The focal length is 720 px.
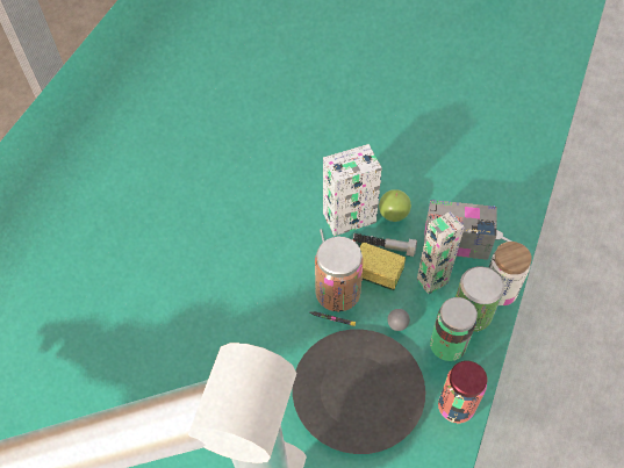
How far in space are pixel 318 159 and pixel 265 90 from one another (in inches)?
9.38

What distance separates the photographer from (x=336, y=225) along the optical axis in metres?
1.374

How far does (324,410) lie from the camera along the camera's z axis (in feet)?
3.912

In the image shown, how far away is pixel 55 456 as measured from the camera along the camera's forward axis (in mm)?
772

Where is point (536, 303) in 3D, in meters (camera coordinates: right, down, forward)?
(0.660, 0.205, 2.095)

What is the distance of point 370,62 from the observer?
167.8cm

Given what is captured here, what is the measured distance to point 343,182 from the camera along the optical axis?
1.273 meters

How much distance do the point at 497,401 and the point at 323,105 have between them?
0.939 meters

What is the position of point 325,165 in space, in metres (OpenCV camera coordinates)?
(0.025, -0.123, 1.290)

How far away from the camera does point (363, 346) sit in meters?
1.253

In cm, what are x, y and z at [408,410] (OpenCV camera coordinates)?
(16.2, 29.5, 118.3)

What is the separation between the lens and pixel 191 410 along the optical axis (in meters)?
0.728

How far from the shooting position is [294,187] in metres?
1.471

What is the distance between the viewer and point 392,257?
1325 mm

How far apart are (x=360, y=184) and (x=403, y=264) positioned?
0.172m
